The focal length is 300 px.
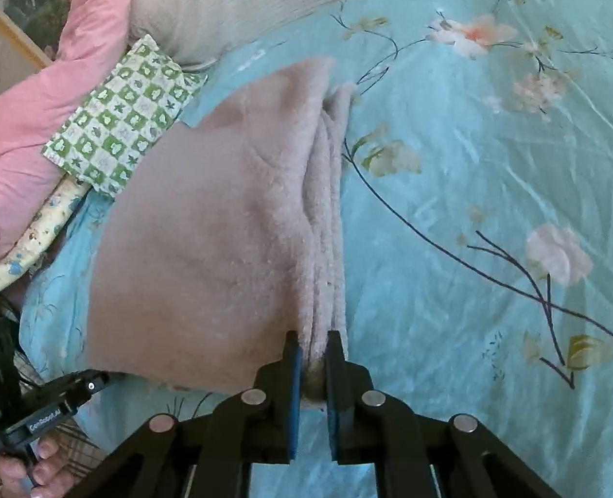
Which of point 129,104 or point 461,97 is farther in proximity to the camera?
point 129,104

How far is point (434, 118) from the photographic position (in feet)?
0.603

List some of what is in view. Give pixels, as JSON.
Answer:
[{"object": "pink quilt", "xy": [22, 112]}]

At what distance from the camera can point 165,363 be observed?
0.134m

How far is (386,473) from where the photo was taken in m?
0.049

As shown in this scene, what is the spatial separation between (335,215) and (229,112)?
146mm

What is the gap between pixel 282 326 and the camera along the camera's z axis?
11.1cm

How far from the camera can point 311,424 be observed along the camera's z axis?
0.118 metres

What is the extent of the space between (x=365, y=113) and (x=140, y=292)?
0.207 m

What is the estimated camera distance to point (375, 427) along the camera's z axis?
0.223 ft

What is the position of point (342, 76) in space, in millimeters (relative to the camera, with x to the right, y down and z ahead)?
(36, -179, 274)

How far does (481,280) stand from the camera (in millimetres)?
114

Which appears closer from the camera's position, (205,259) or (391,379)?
(391,379)

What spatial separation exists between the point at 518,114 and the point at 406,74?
117 millimetres

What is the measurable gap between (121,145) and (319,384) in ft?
1.880

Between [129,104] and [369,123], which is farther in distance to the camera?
[129,104]

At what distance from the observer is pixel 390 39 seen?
10.78 inches

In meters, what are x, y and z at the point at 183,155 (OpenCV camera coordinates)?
(-0.099, -0.077, 0.221)
